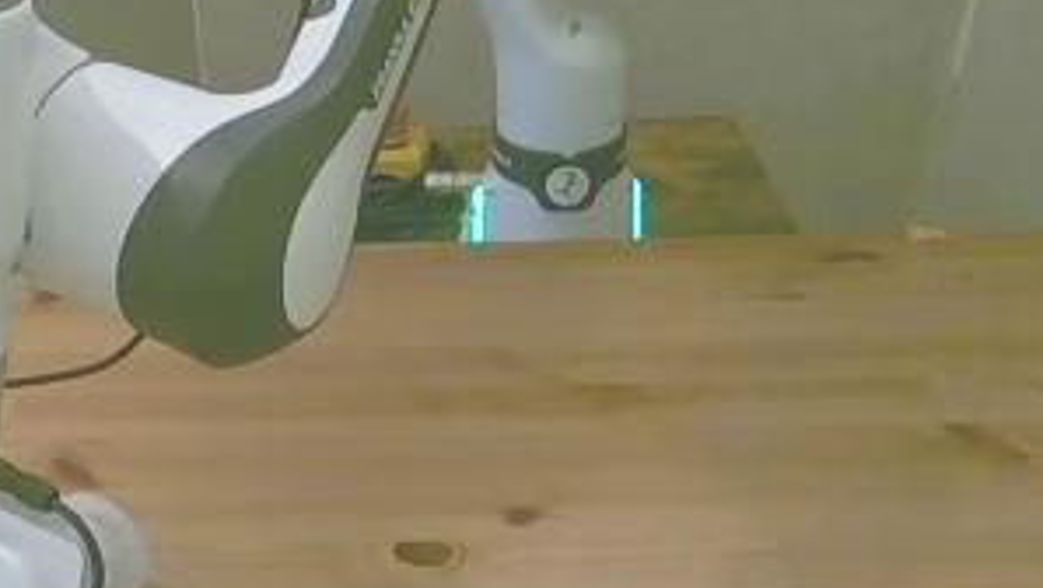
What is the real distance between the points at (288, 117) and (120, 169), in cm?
6.4
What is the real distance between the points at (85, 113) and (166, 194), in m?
0.049
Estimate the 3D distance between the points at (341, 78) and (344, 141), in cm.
2.4
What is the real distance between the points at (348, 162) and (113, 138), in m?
0.089
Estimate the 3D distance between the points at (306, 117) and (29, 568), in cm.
18.9
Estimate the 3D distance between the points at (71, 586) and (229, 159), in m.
0.160
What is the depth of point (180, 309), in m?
0.490
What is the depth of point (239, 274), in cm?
48.3
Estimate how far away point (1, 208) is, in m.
0.459
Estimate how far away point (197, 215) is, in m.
0.477
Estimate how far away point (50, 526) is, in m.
0.475
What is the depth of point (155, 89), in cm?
51.1
